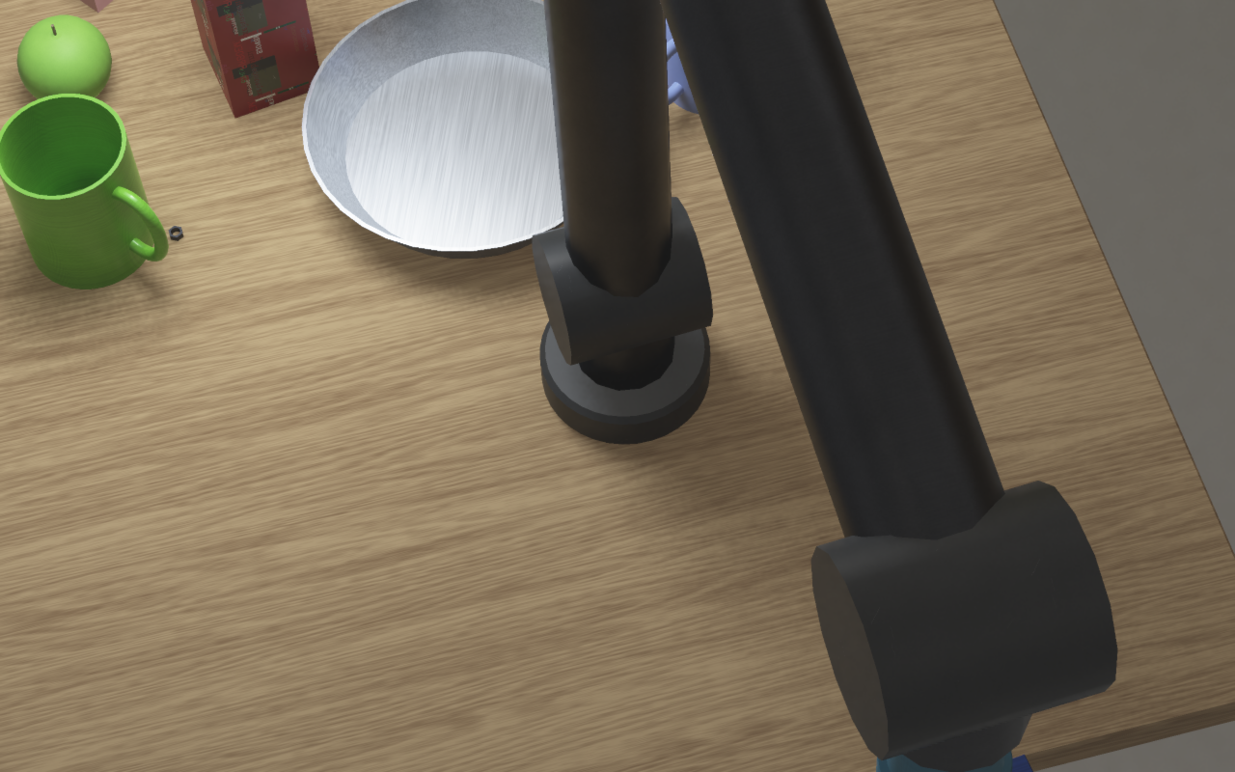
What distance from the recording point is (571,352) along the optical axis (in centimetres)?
165.5

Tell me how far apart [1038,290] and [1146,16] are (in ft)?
4.65

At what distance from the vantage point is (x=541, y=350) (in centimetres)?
176.1

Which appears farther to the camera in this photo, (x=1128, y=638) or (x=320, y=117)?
(x=320, y=117)

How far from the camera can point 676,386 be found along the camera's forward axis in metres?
1.74

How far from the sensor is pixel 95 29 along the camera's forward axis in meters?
1.90

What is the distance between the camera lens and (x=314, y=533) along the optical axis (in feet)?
5.67

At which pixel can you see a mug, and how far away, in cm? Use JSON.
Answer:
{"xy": [91, 218], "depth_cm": 176.9}

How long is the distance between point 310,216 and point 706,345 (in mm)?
322

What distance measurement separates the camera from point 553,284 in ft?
5.40

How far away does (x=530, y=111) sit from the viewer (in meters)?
1.91

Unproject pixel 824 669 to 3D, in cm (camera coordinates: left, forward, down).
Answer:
(-13.6, 166.5, 18.6)

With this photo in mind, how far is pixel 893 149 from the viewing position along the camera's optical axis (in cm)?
188.3

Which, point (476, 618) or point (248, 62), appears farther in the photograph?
point (248, 62)

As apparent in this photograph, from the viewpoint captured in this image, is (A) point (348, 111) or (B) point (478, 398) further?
(A) point (348, 111)

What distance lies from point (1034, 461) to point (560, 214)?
1.279 ft

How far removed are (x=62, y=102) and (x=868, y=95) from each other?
0.59 meters

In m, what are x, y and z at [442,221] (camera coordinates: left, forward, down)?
(0.128, 1.855, -0.120)
